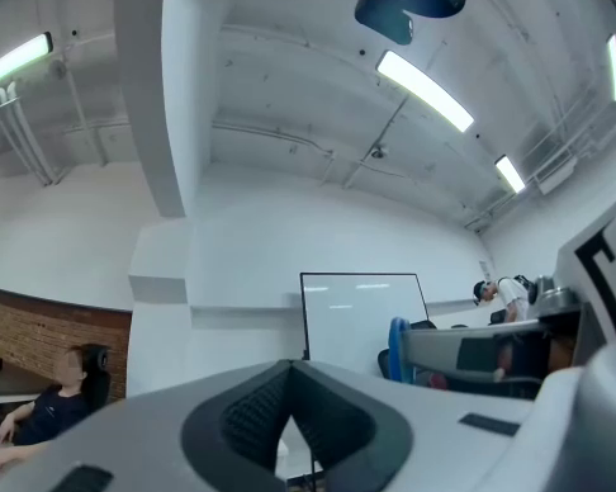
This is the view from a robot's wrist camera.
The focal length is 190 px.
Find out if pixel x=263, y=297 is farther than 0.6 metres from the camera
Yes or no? Yes.
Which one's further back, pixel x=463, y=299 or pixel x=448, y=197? Pixel x=448, y=197.
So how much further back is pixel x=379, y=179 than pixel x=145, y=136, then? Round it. 1.9 metres.
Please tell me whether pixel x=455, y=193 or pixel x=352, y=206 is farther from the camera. Pixel x=455, y=193.
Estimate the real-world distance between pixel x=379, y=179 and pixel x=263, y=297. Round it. 2.3 metres.
